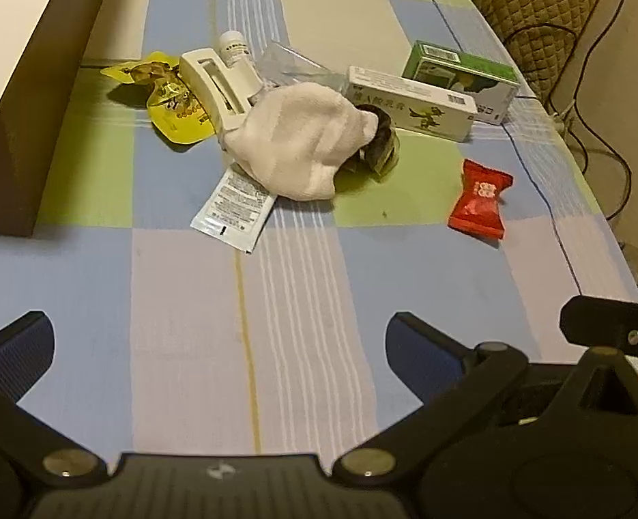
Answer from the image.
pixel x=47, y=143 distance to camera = 0.303 meters
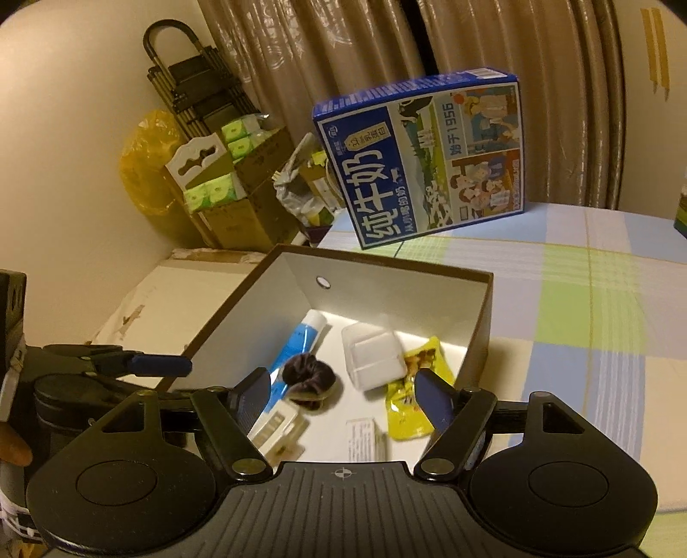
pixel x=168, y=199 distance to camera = 1.239 meters
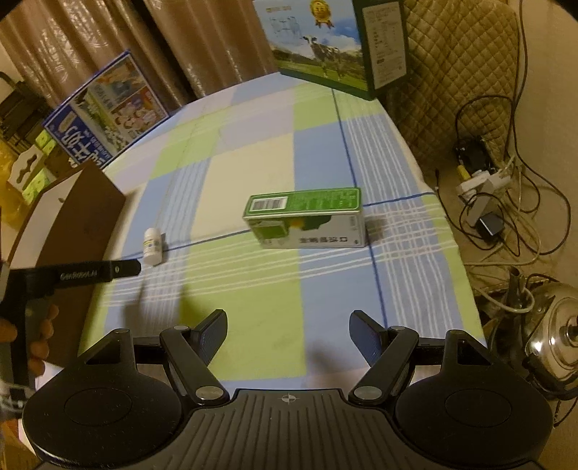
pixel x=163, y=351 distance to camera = 0.081 meters
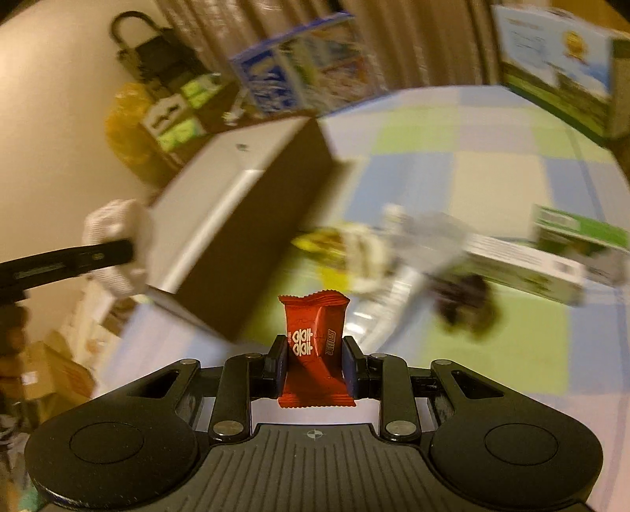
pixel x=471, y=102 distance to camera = 0.460 meters
